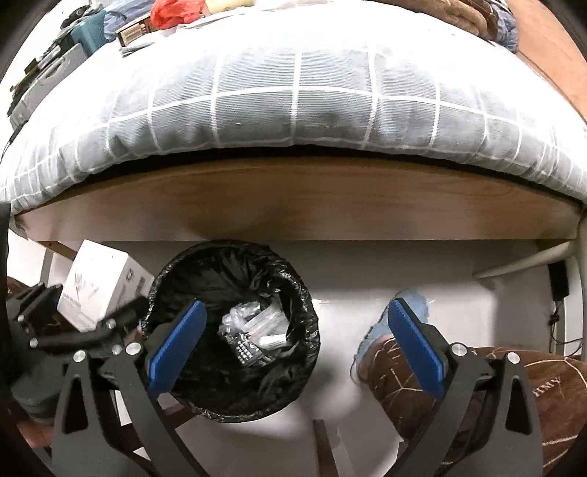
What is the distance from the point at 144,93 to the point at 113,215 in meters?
0.232

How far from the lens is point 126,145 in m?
0.123

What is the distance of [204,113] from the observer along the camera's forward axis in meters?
0.117

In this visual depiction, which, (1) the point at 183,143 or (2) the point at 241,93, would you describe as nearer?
(2) the point at 241,93

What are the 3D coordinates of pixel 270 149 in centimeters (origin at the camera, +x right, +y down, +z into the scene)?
(-2.5, -7.8, 18.4)

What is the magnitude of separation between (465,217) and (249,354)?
520 millimetres

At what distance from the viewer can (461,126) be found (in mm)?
118

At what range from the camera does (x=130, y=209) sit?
0.242 meters

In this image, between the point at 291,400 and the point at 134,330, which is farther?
the point at 291,400

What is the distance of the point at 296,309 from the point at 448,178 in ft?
0.834

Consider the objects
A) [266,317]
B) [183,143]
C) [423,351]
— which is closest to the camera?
[423,351]

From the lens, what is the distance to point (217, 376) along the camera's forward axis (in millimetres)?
347

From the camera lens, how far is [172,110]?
0.113 metres

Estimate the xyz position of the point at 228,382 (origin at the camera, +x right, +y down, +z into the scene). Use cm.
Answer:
(-13.1, 26.5, 34.3)

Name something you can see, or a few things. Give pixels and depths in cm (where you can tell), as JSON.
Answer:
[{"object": "brown patterned trouser leg", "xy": [403, 391]}, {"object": "small brown carton", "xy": [134, 33]}, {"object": "bed", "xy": [293, 102], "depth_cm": 11.6}, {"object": "bin", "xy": [234, 326], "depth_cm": 46.2}, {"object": "blue slipper", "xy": [410, 304]}, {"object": "pale floor", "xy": [367, 264], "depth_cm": 56.7}]

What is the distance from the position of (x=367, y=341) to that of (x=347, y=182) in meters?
0.413

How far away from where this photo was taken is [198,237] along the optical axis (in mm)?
331

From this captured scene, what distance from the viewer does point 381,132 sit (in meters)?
0.130
